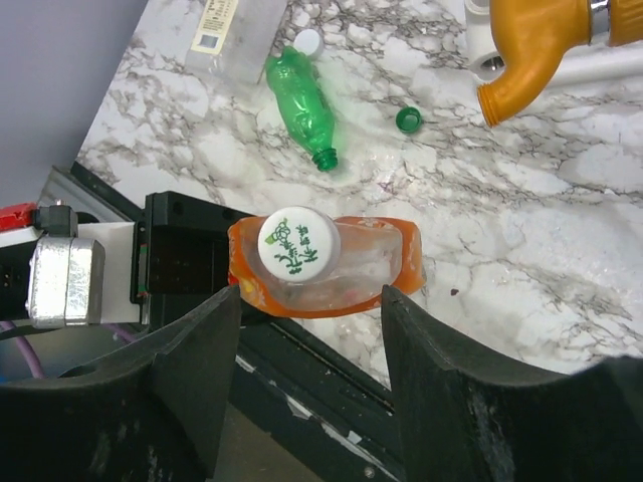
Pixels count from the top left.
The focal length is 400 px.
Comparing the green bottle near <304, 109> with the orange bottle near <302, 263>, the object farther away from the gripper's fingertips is the green bottle.
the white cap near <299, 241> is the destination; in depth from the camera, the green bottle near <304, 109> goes closer
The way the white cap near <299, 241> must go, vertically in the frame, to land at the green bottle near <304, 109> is up.
